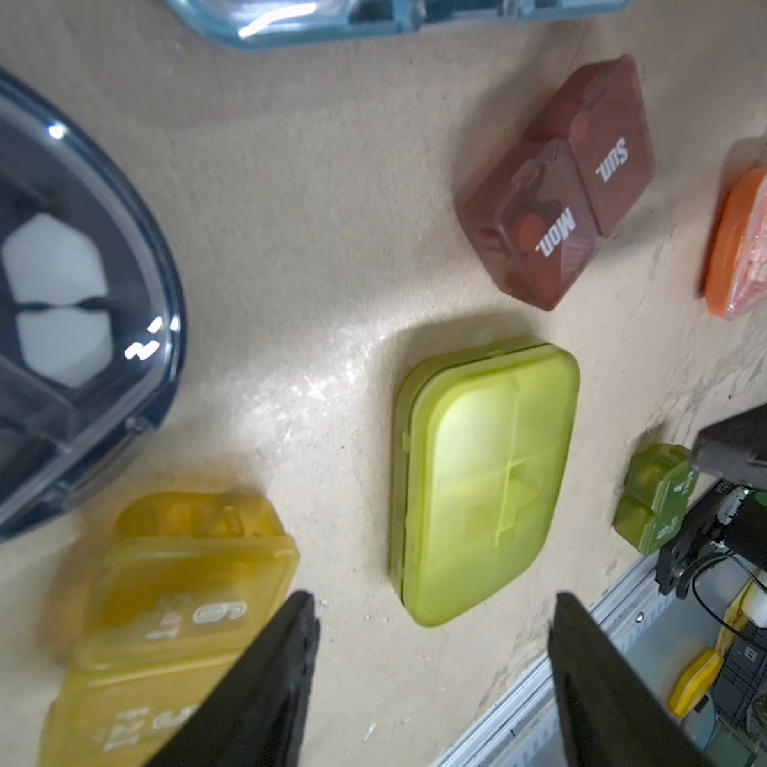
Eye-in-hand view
Question: You're looking through the wrist camera. How would you move to aim straight at the yellow-green lid at (485, 406) (centimeters)? No need to be exact. Leave out the unit. Count right and up as positive.
Answer: [+1, +2]

Question: Could you estimate how far the yellow-green lid at (485, 406) is from the camera (centimeters)? No need to be exact. Leave out the unit.
Answer: 13

